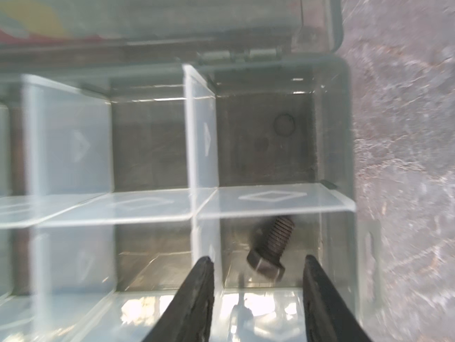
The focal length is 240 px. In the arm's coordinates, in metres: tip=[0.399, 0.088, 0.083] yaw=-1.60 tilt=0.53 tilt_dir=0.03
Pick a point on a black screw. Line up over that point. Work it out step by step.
Black screw: pixel (277, 236)
Going straight down, the gripper lands at: (259, 225)
Gap right in the picture ≈ 0.012 m
Gap up in the picture ≈ -0.005 m
Picture right, in the arm's axes = (cos(yaw), sin(yaw)) = (cos(-1.60), sin(-1.60)) = (-0.029, -1.000)
Picture up, in the arm's axes = (-sin(yaw), cos(yaw)) = (1.000, -0.029)
Move = gap right · picture right + gap up · picture up = 0.012 · (-0.029, -1.000) + (-0.005) · (1.000, -0.029) = (-0.005, -0.012) m
New position = tip + move = (0.399, 0.088) + (-0.005, -0.012) = (0.394, 0.076) m
Length of the move = √((-0.005)² + (-0.012)²) = 0.013 m
Lined up already (within 0.02 m)? 0.013 < 0.02, so yes
